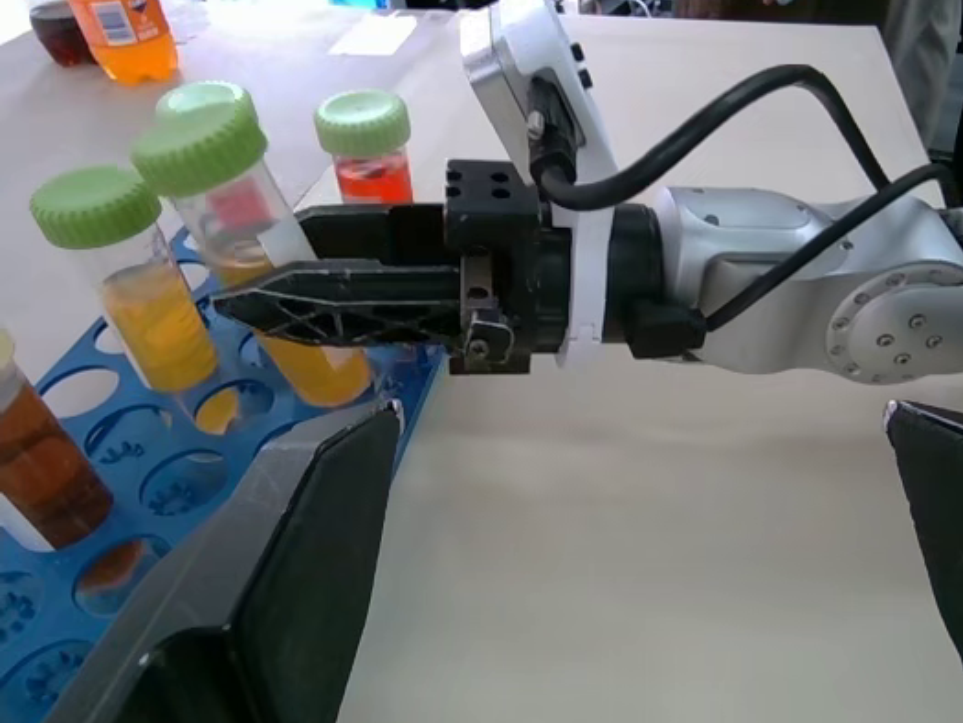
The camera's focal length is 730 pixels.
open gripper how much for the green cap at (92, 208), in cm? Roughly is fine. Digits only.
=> 3
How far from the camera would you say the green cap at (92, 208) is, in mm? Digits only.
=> 216
